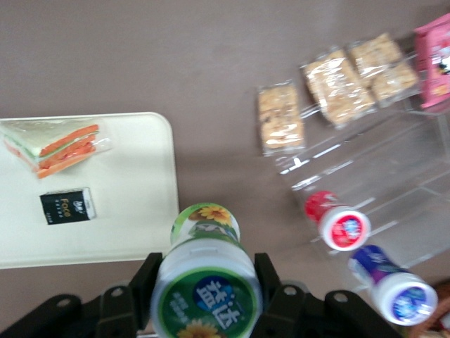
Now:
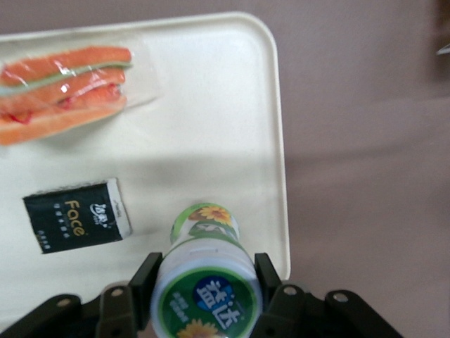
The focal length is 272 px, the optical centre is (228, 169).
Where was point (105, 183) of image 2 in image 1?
[82, 190]
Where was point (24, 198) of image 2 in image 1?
[40, 196]
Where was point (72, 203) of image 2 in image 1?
[64, 200]
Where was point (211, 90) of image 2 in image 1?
[139, 146]
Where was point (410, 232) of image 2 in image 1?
[251, 226]
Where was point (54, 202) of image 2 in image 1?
[55, 199]
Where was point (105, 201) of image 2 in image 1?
[81, 199]
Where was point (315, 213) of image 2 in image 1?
hidden
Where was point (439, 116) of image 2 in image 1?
[262, 165]
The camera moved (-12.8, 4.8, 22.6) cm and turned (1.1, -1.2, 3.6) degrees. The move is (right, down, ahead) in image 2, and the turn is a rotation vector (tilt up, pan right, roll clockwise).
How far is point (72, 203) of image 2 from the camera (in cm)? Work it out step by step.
Match in image 1: (64, 200)
Lens distortion: small
Corrected for the turn = (64, 200) rotated by (-1.1, 1.2, -3.6) degrees = (74, 215)
Shift in y = 215 - 203 = 12 px
Pixels from centre = 215 - 169 = 46 px
Depth = (focal length * move down - pixels from centre * move ahead) / shift = (272 * 4.8 - 46 * 22.6) / 12 = (1305.6 - 1039.6) / 12 = 266 / 12 = 22.2 cm
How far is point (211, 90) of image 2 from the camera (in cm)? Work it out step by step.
Match in image 1: (139, 146)
Lens distortion: small
Corrected for the turn = (139, 146) rotated by (-1.1, 1.2, -3.6) degrees = (144, 157)
Shift in x = 144 - 211 = -67 px
Pixels from centre = 144 - 228 = -84 px
Depth = (focal length * move right - pixels from centre * move ahead) / shift = (272 * (-12.8) - (-84) * 22.6) / (-67) = (-3481.6 - (-1898.4)) / (-67) = -1583.2 / (-67) = 23.6 cm
